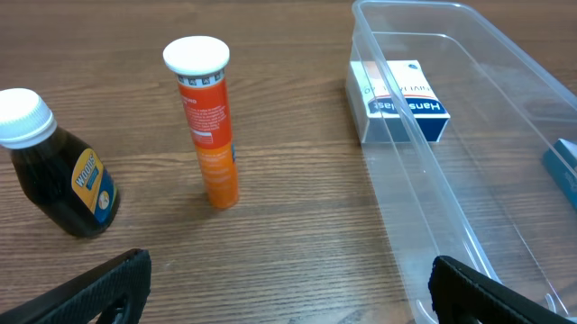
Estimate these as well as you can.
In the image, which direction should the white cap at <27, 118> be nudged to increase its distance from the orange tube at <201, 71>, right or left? Left.
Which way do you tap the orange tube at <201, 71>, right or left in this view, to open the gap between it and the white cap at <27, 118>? Right.
